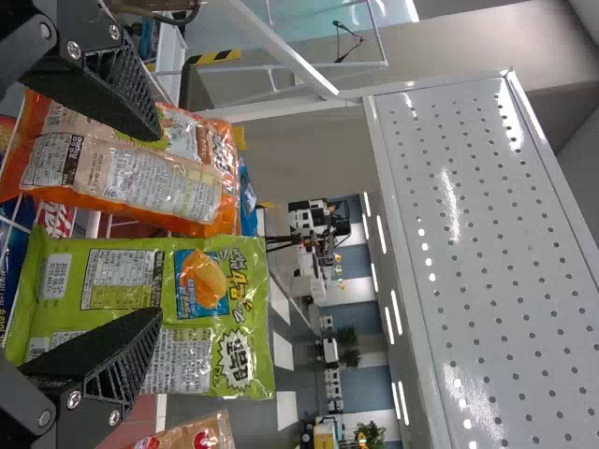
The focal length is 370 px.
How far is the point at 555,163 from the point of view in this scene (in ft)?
1.31

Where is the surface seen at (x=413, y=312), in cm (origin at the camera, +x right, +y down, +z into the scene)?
(10.3, 8.6, 34.8)

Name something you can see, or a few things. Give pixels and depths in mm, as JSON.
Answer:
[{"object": "perforated white panel", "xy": [496, 253], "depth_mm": 365}, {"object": "orange bag", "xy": [122, 168], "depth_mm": 355}, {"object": "green bag", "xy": [122, 271], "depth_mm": 338}]

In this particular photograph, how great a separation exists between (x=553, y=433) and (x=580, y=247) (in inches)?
6.85

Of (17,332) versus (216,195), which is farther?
(216,195)

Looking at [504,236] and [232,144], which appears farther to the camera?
[232,144]

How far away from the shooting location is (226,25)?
247.4cm

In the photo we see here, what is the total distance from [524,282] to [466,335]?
0.08m

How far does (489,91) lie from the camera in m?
0.45

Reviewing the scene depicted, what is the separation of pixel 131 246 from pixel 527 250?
38.7cm

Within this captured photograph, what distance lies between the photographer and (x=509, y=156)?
407mm

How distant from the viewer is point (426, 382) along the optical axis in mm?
323

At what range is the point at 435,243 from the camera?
375 mm

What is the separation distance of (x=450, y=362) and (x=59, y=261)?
0.36 metres

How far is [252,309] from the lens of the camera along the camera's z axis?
0.38 meters

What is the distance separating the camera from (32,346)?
0.991ft

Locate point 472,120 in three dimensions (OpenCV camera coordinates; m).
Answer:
(0.198, -0.121, 0.432)
